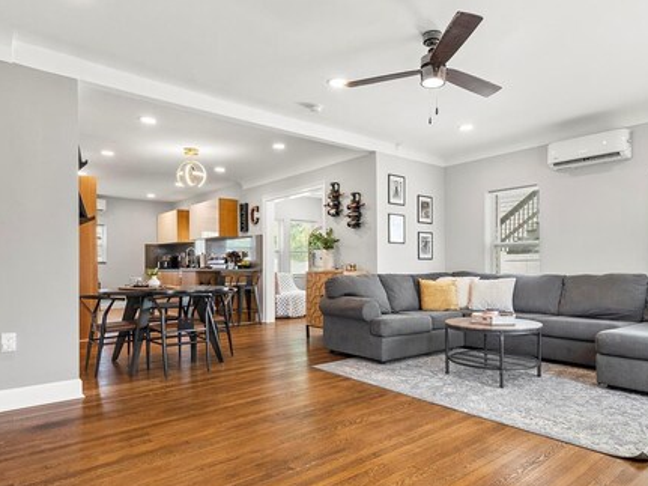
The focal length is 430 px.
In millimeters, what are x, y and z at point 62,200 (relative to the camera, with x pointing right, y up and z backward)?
(-1971, 308, -3481)

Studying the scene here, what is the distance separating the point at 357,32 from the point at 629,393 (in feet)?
10.9

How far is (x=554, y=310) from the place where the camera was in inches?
181

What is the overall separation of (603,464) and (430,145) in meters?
4.63

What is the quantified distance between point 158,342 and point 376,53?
3.38 m

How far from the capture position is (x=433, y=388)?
3.34 metres

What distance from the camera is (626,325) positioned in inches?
145

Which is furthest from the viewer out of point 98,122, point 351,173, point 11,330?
point 351,173

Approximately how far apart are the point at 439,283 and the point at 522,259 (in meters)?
1.49

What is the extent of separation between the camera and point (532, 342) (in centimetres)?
422

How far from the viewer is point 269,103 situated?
14.7ft

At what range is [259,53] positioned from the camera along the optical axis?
3.45m

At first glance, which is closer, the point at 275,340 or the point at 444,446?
the point at 444,446

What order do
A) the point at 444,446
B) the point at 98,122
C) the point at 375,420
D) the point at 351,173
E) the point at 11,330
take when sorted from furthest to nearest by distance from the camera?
the point at 351,173, the point at 98,122, the point at 11,330, the point at 375,420, the point at 444,446

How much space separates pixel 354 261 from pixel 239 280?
9.48 feet

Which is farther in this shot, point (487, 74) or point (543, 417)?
point (487, 74)

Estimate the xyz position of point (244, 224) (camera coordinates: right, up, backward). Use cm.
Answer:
(-151, 33, -858)

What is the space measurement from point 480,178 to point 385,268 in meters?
1.94

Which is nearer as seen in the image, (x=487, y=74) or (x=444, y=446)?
(x=444, y=446)

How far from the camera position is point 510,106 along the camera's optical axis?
173 inches

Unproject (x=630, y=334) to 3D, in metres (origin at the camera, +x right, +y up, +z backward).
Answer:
(2.38, -0.71, -3.14)

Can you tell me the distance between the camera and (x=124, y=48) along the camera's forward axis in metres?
3.41

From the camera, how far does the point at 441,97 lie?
4.24 metres
